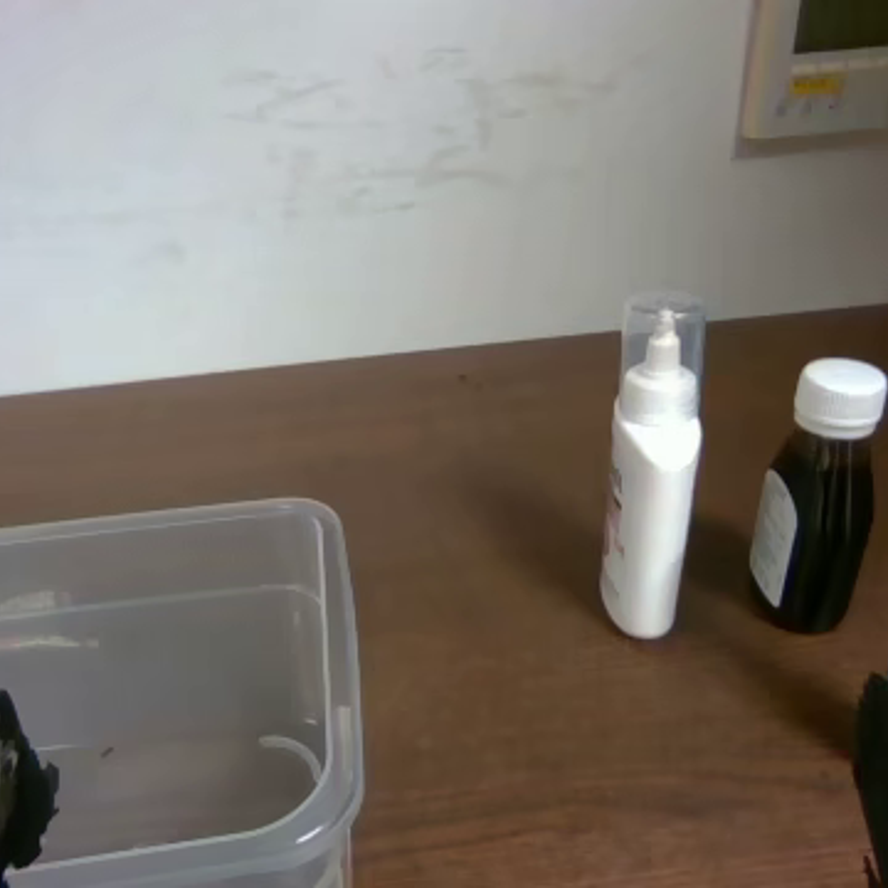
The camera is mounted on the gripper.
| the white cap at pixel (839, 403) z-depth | 29.3 centimeters |
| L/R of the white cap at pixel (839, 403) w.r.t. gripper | right |
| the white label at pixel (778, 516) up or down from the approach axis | down |
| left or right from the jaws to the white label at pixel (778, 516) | right |
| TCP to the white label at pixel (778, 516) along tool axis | 21.2 centimeters |
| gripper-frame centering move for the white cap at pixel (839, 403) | 15.8 centimeters right; 3.8 centimeters down |
